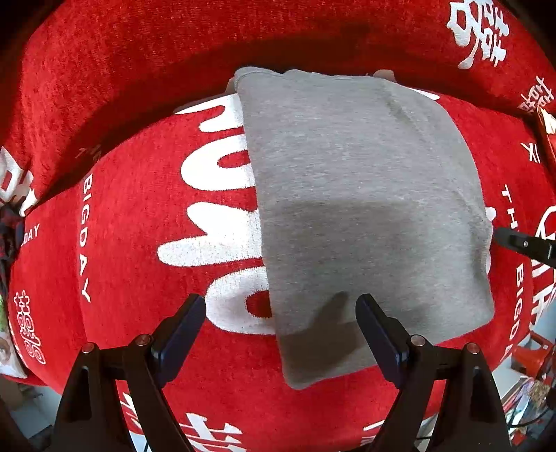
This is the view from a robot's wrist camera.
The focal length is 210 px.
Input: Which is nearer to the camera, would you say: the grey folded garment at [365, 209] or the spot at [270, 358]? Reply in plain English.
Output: In the depth comparison of the grey folded garment at [365, 209] and the spot at [270, 358], the closer one is the grey folded garment at [365, 209].
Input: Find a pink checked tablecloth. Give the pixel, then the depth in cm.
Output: I can't find the pink checked tablecloth in this picture.
